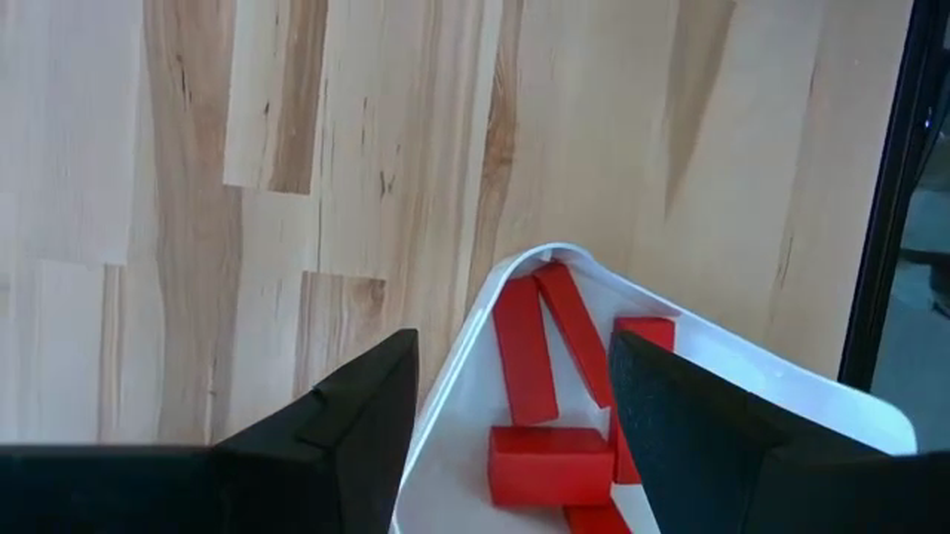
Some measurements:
**fingertips to the red bar at pixel x=549, y=462, forward component along the approach axis only, in mm? Roughly is fine. Say it as you would aloud.**
One hundred millimetres

**What left-right shift would put the TCP in line with the red bar at pixel x=549, y=462, in mm? Roughly is fine. Say it as you would aloud.**
Right by twenty-six millimetres

